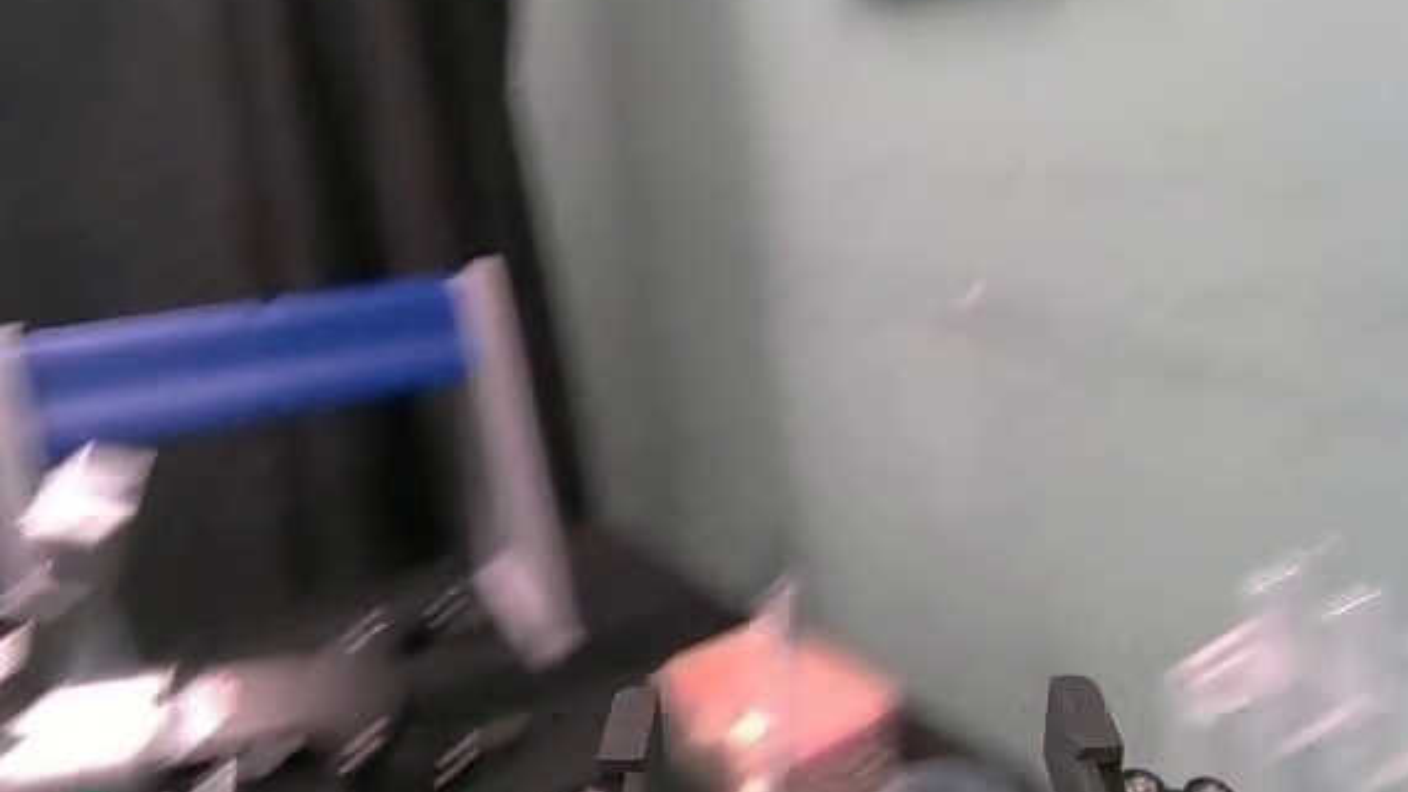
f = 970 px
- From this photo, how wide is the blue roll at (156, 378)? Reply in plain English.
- Approximately 76 mm.
